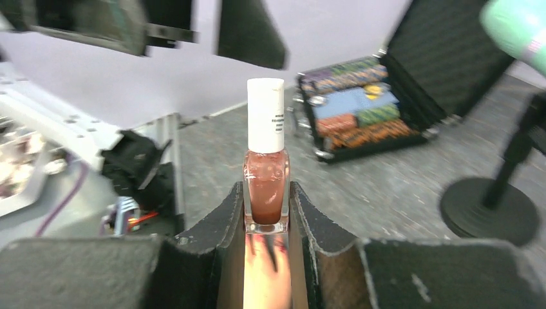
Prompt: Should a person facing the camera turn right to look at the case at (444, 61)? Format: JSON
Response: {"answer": "no"}

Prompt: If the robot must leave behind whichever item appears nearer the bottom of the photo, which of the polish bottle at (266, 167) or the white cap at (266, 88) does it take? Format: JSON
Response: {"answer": "the white cap"}

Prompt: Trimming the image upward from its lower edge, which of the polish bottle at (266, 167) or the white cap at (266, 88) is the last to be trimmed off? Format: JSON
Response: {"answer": "the white cap"}

